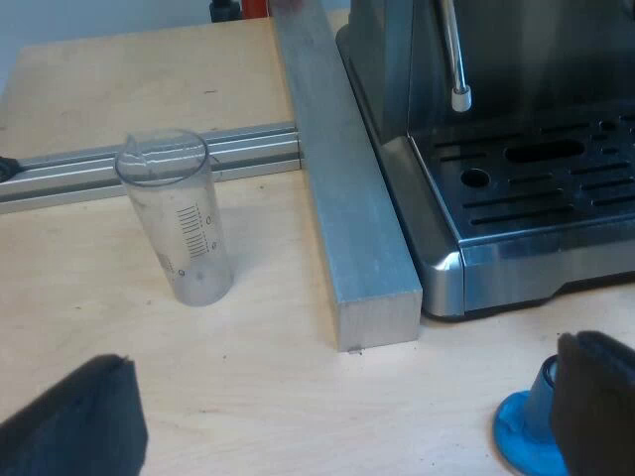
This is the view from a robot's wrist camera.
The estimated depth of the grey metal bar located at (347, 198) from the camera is 39.8 cm.
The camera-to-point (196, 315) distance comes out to 40.1 cm.
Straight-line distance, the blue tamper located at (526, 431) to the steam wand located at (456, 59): 23.1 cm.
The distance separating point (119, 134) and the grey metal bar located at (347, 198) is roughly 25.5 cm.
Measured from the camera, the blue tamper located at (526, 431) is 31.6 cm away.
